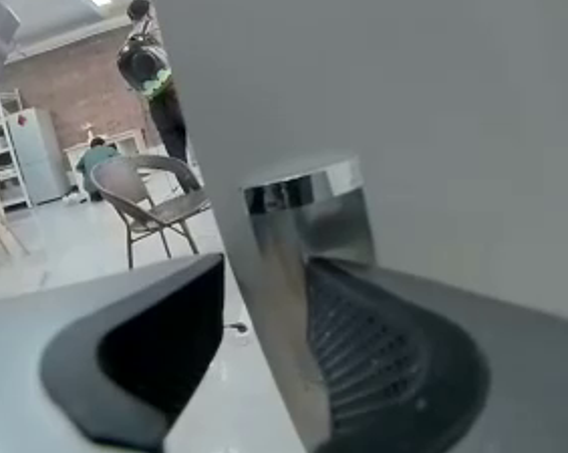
Q1. Is the surface at 49,156 nearer to the point the photo was taken from than the surface at 353,137? Answer in JSON.
A1. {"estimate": false}

Q2. Looking at this photo, what's the depth of the surface at 97,63? In metres, please. Answer in JSON.
A2. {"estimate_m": 3.48}

Q3. Guess how far the surface at 87,121 is from the lens. In metres, please. Answer in JSON.
A3. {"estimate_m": 3.72}

Q4. Checking: how far is the surface at 55,135 from the surface at 49,156? In metres, please. Answer in JSON.
A4. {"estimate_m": 0.37}

